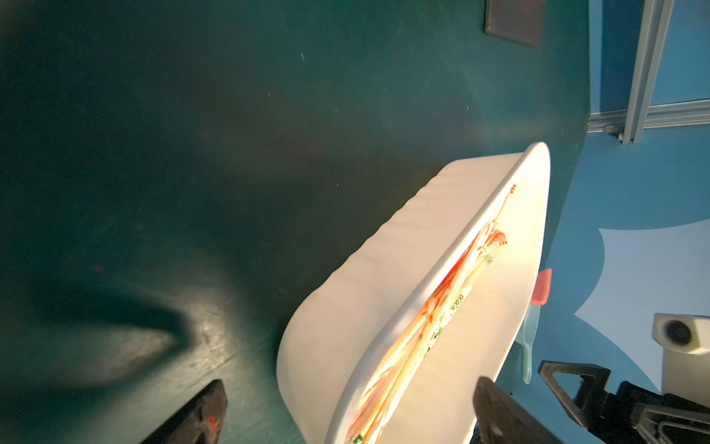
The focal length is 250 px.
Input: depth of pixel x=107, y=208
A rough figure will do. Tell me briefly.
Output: From the viewpoint of this photo, pixel x=107, y=208 is 0.08 m away.
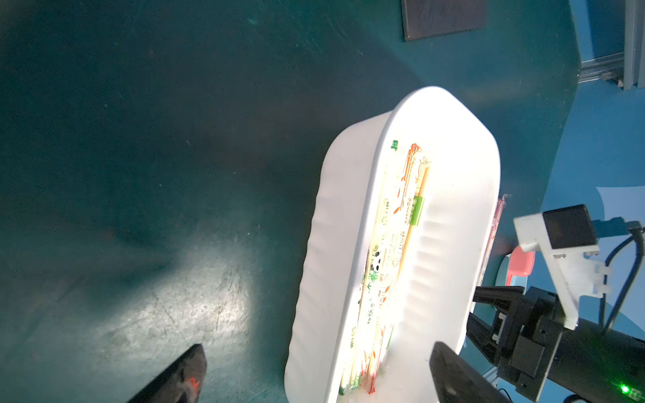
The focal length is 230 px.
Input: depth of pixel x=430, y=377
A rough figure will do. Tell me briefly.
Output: From the viewpoint of this photo, pixel x=430, y=377 is 0.22 m away.
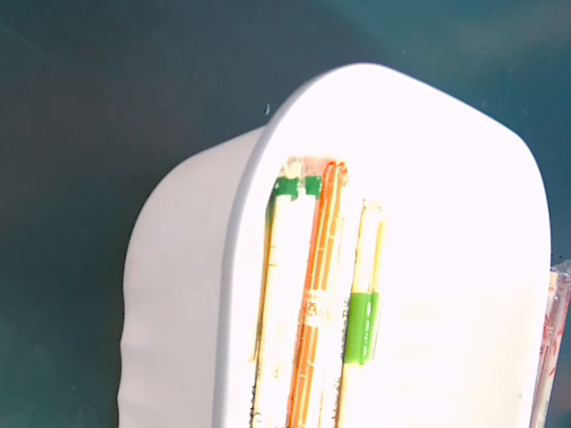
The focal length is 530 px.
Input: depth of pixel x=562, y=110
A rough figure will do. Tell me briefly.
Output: From the viewpoint of this photo, pixel x=562, y=110 is 0.39 m away.
